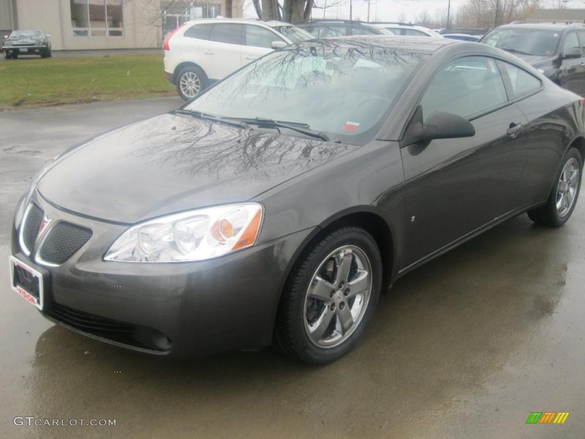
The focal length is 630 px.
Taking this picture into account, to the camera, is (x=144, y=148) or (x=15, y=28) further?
(x=15, y=28)

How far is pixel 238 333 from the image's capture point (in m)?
2.78

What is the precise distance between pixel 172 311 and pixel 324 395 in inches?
34.1

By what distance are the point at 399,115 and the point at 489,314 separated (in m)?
1.36

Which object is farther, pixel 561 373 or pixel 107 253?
pixel 561 373

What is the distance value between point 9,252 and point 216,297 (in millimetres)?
2515

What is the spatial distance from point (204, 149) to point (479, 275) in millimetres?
2220

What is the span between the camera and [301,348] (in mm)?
3041

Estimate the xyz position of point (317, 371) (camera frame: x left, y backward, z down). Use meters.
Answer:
(-0.13, -3.17, 0.77)

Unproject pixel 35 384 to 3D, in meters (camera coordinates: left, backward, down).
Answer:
(1.23, -2.98, 0.79)

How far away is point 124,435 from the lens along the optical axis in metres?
2.65

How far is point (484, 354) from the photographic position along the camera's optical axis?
3377 mm

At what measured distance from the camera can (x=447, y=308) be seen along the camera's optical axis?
12.9ft

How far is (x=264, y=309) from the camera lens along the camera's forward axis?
2.79m

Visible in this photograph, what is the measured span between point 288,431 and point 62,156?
208 cm

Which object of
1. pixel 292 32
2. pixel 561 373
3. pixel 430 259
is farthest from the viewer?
pixel 292 32

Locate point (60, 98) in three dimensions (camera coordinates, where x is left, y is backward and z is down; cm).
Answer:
(466, -1255, -243)

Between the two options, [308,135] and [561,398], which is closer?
[561,398]

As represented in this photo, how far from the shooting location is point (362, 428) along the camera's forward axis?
275cm

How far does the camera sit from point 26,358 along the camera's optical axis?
320cm

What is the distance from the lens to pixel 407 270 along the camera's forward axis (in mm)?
3689

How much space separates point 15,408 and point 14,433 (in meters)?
0.18

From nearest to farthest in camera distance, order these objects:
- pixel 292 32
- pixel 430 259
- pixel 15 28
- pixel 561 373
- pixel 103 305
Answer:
pixel 103 305
pixel 561 373
pixel 430 259
pixel 292 32
pixel 15 28
